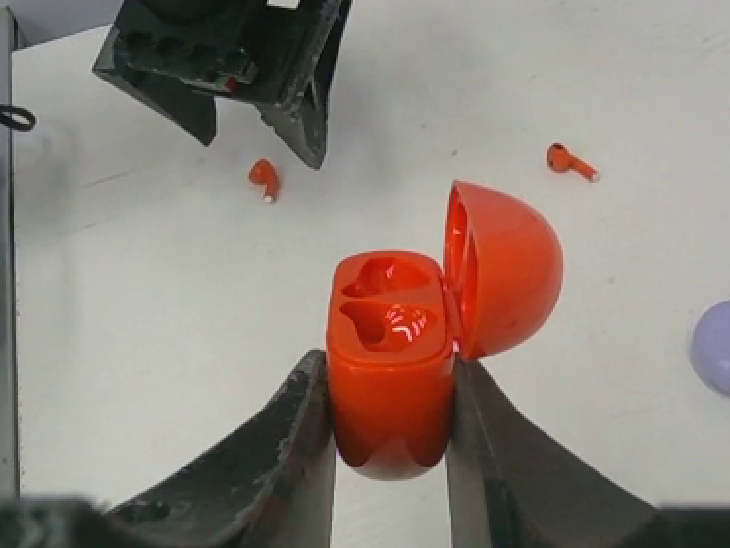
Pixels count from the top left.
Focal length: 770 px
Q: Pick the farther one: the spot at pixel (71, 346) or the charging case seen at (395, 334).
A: spot at pixel (71, 346)
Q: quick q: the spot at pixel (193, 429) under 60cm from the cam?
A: Yes
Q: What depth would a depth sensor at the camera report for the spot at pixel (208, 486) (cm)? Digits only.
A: 8.4
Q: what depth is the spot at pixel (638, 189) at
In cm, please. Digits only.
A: 42.7
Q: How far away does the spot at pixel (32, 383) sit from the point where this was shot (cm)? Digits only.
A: 40.2
